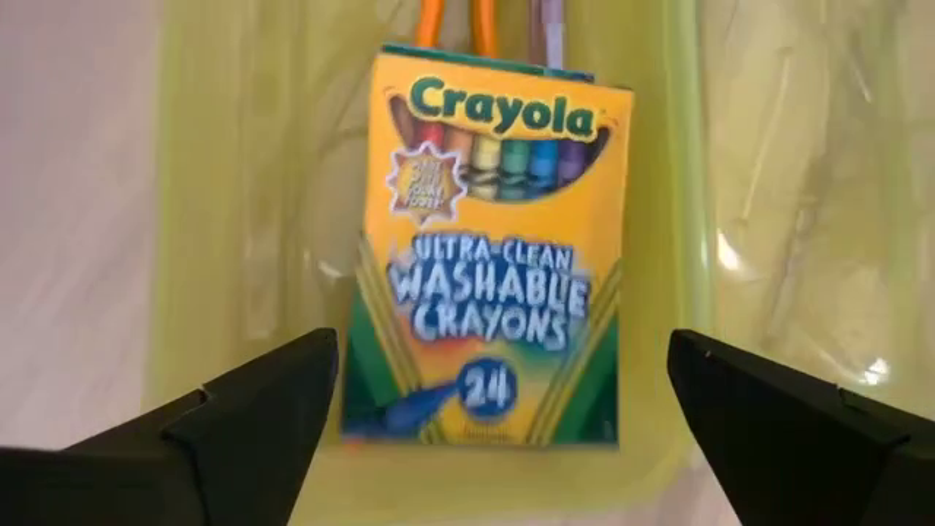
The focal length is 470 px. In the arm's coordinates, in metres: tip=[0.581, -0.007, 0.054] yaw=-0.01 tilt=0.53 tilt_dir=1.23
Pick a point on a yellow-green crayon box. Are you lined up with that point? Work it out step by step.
Yellow-green crayon box: at (482, 364)
Where the gripper would land: (494, 344)
Offset right in the picture ≈ -0.003 m
Offset up in the picture ≈ -0.005 m
Picture right, in the arm's axes = (cos(yaw), sin(yaw)) = (cos(-0.01), sin(-0.01)) = (1.000, -0.010)
Picture up, in the arm's axes = (-sin(yaw), cos(yaw)) = (0.010, 1.000)
Move = offset right × picture right + offset up × picture up = -0.003 × (1.000, -0.010) + (-0.005) × (0.010, 1.000) = (-0.003, -0.005) m
Target = tip + move = (0.581, -0.007) + (-0.003, -0.005) = (0.578, -0.012) m
Length of the move = √((-0.003)² + (-0.005)²) = 0.006 m
Lined up (within 0.02 m)? 0.006 < 0.02, so yes
